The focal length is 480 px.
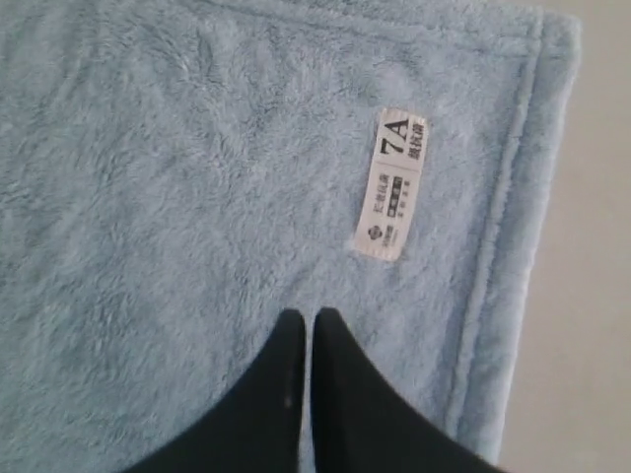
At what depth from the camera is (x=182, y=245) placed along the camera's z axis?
7.57 inches

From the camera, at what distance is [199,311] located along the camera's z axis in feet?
0.63

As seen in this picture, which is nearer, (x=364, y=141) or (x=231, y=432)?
(x=231, y=432)

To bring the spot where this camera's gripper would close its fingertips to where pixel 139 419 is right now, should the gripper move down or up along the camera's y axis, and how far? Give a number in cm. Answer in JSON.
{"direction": "down", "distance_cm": 4.6}

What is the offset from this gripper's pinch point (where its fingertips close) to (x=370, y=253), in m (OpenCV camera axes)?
(0.023, -0.016, 0.076)

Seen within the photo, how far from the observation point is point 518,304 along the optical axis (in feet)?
0.65

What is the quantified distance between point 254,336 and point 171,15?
133mm

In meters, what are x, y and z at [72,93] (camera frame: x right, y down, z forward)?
(-0.096, -0.048, 0.194)

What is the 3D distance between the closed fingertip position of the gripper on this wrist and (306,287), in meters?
0.07

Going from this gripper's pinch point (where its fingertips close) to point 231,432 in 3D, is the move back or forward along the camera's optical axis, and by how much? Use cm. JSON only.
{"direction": "back", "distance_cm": 5.3}

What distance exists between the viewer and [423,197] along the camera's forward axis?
0.20m

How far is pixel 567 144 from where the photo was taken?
202 millimetres

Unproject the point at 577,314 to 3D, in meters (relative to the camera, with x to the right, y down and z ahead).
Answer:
(0.107, 0.040, 0.199)

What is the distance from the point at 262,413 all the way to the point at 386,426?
1.8cm

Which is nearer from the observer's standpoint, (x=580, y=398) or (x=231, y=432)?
(x=231, y=432)

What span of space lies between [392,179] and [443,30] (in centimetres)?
6.6

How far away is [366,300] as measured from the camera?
0.20m

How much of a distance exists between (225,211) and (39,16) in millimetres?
107

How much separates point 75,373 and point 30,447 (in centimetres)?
3.2

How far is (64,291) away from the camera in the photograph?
0.19 metres

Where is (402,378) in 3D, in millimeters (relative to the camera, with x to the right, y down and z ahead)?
(35, 65, 194)

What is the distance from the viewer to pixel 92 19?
196 millimetres

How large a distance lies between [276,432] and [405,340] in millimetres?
135

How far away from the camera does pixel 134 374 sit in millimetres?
188

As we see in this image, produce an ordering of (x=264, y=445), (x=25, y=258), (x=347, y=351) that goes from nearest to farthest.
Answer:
(x=264, y=445) → (x=347, y=351) → (x=25, y=258)

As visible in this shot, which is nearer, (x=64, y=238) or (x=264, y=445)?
(x=264, y=445)

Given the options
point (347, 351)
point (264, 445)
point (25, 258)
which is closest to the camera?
point (264, 445)
